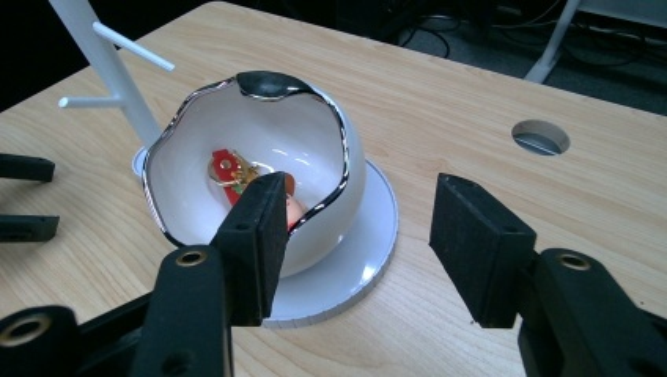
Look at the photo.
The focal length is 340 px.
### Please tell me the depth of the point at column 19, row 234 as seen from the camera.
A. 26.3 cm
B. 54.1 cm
A.

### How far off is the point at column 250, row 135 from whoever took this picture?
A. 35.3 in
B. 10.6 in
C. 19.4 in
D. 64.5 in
B.

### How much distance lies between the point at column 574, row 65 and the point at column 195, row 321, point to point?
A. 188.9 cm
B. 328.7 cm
A.

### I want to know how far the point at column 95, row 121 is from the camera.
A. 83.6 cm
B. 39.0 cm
B.

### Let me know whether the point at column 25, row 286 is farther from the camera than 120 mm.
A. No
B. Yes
B.

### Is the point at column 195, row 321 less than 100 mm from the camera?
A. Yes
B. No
A.

